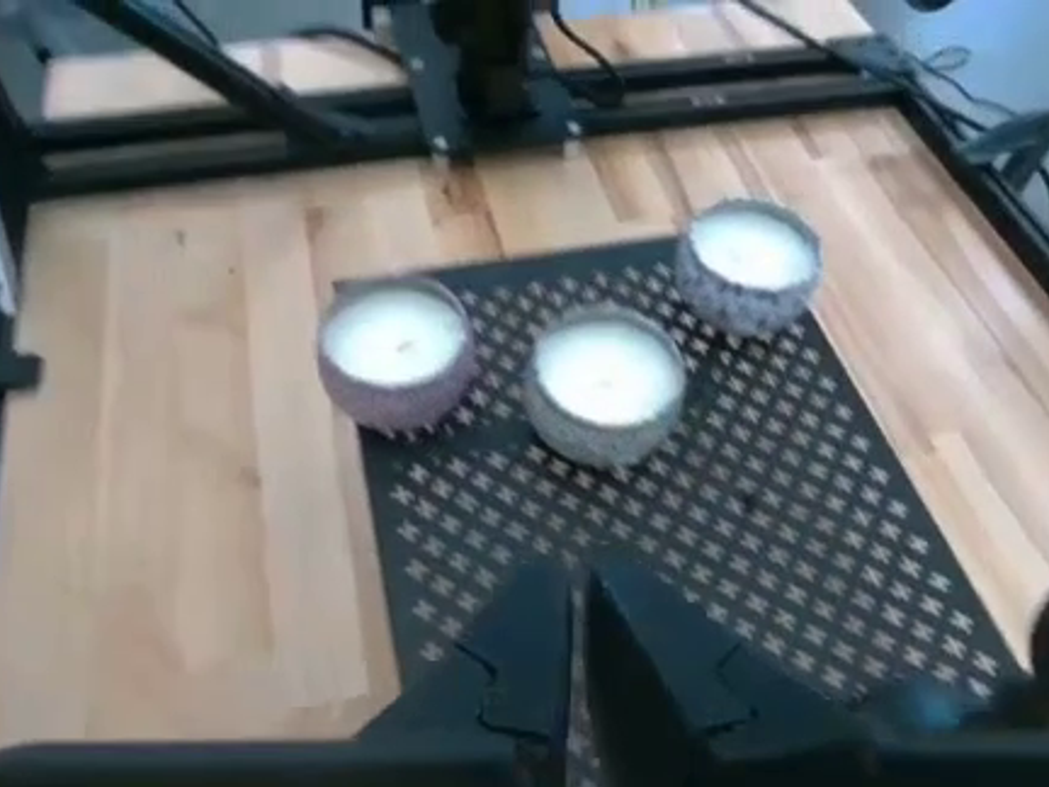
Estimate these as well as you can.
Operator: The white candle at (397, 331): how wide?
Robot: About 5.7 cm.
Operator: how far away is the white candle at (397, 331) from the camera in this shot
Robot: About 31.2 cm.
